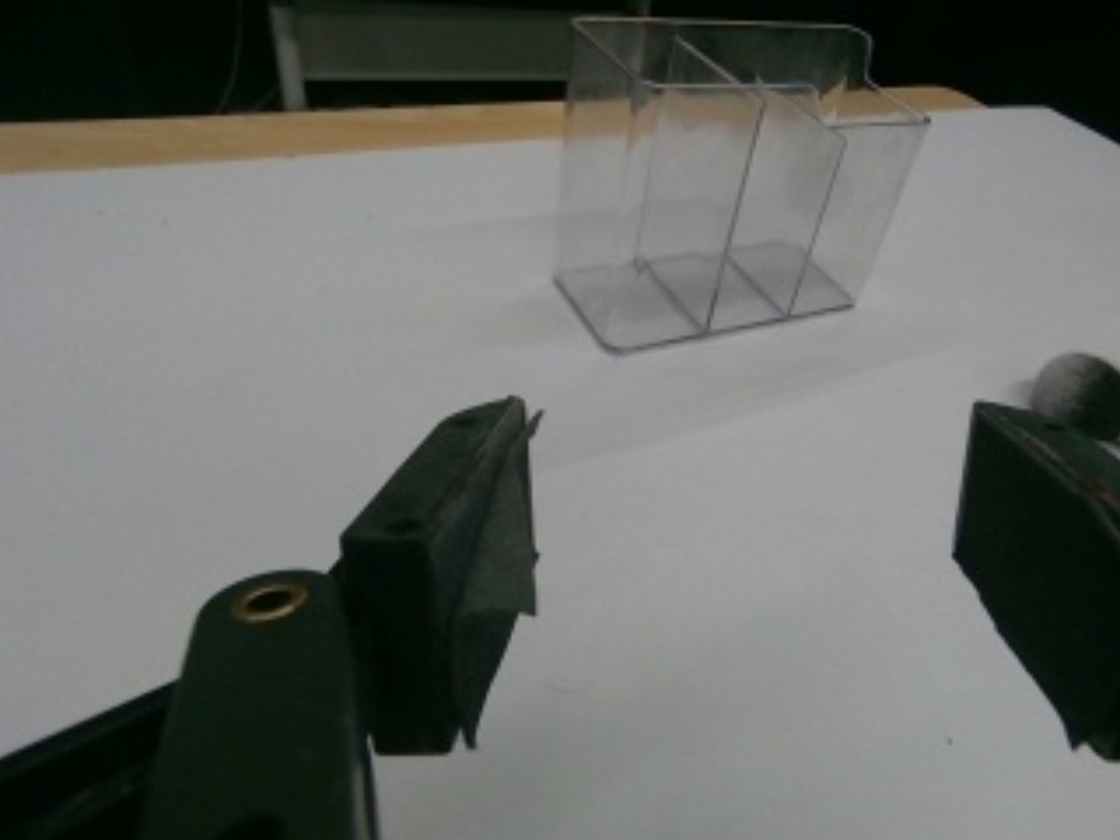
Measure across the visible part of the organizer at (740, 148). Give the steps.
Physical span: about 13.2 cm
Opposite edges: (561, 180), (897, 193)
Apparent span = sqrt((897 - 561)^2 + (193 - 180)^2) = 336 px
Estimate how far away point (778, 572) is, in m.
0.23
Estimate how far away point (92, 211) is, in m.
0.30
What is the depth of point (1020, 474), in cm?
8.5
